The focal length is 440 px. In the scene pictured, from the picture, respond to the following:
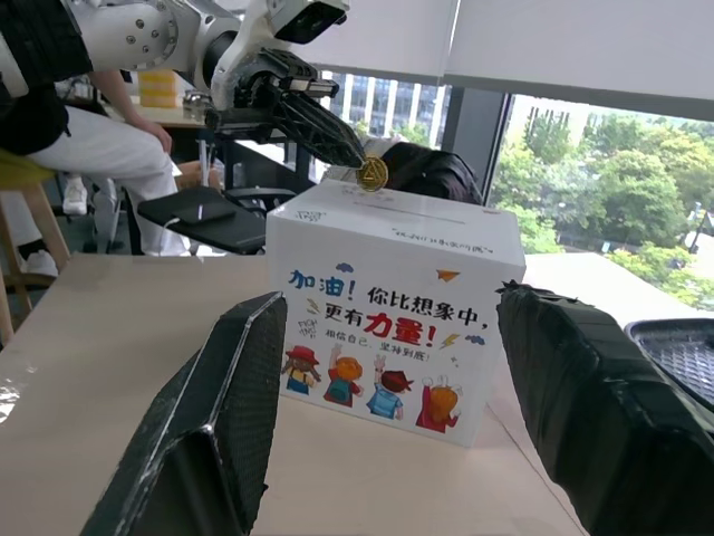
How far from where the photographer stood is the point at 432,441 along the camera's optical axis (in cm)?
32.1

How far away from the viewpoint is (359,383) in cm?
32.4

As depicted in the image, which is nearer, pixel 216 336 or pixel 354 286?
pixel 216 336

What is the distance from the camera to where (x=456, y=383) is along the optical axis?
296 millimetres

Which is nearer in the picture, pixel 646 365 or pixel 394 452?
pixel 646 365

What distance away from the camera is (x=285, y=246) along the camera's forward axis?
1.020 feet

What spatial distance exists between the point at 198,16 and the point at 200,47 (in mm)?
21

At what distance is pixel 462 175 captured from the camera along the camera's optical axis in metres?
0.762

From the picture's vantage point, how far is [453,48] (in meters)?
0.801

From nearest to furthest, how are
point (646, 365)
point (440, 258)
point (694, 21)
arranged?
point (646, 365)
point (440, 258)
point (694, 21)

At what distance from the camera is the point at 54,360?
371 millimetres

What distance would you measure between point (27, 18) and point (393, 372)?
0.329 meters

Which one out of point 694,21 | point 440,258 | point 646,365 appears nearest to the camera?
point 646,365

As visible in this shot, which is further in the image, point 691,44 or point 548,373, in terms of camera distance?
point 691,44

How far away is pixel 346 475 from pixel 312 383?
0.071 metres

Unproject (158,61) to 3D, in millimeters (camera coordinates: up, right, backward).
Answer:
(155, -143, -330)

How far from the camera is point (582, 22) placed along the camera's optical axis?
57.6 centimetres

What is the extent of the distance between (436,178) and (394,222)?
466mm

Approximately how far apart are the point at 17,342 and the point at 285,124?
1.004 feet

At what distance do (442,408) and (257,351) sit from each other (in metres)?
0.255

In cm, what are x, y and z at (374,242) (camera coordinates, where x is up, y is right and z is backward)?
(1.6, 1.6, -28.8)

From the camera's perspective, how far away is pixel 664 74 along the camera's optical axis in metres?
0.509

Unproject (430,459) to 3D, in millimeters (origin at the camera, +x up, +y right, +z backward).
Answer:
(-135, 56, -310)
